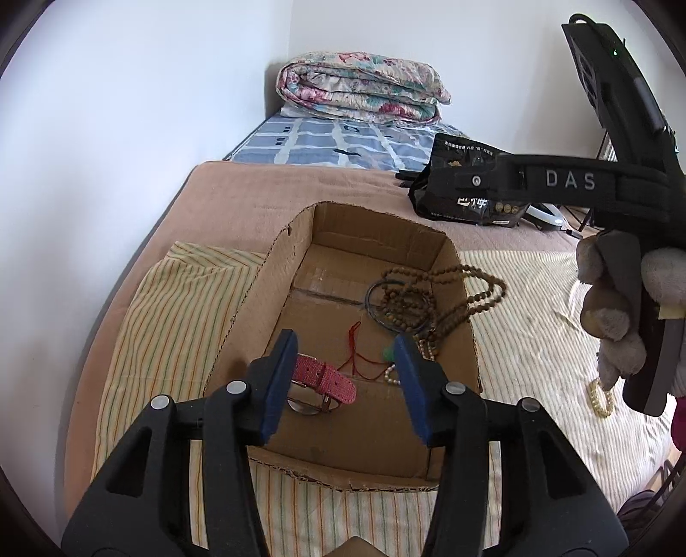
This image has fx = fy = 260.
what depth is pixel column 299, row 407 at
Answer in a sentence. Relative to the camera, pixel column 299, row 407 sits at a depth of 181 millimetres.
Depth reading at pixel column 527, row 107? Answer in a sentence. Judging by eye, pixel column 527, row 107 is 1243 millimetres from the camera.
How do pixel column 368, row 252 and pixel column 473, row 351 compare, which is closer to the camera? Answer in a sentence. In the comparison between pixel column 368, row 252 and pixel column 473, row 351, the closer to the camera is pixel column 473, row 351.
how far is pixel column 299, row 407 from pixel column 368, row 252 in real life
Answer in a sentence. The Euclidean distance from pixel column 368, row 252 to pixel column 299, row 407 measures 197 millimetres.
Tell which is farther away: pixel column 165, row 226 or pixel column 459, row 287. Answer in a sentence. Measured from the camera, the farther of pixel column 165, row 226 and pixel column 459, row 287 is pixel column 165, row 226.
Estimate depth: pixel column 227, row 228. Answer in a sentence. The camera sees pixel column 227, row 228 at a depth of 342 millimetres.
